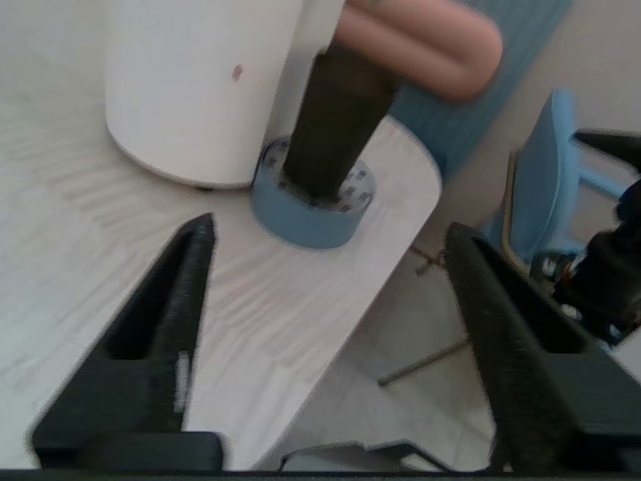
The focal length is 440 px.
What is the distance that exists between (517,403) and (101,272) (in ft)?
1.106

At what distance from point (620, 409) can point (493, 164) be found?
136.5 centimetres

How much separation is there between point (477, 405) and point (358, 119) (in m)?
1.220

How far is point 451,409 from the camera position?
128.6 centimetres

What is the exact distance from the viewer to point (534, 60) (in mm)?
1152

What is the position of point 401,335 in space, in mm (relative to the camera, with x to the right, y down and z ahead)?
(253, 302, 1401)

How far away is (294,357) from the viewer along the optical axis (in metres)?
0.354

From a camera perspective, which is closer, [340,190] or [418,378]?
[340,190]

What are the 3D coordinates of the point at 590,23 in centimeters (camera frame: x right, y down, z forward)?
(62.9, -50.7, 106.6)

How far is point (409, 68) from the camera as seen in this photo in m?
1.258

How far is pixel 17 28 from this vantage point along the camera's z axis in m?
0.555

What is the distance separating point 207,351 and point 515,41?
116.2 centimetres

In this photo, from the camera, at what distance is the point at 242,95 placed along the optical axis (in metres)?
0.371

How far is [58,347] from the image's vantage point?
290mm

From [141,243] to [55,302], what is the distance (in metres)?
0.090

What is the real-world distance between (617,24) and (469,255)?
123.4 centimetres

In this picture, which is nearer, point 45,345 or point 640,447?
point 640,447

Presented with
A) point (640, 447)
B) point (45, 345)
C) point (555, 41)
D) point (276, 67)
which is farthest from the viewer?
point (555, 41)

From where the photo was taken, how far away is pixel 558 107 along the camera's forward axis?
0.948 m

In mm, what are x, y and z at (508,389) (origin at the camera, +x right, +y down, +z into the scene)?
(39, 31, 93)

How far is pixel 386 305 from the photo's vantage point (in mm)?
1467

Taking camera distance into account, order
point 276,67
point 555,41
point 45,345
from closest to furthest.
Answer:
point 45,345 < point 276,67 < point 555,41

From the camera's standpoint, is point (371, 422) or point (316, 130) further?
point (371, 422)
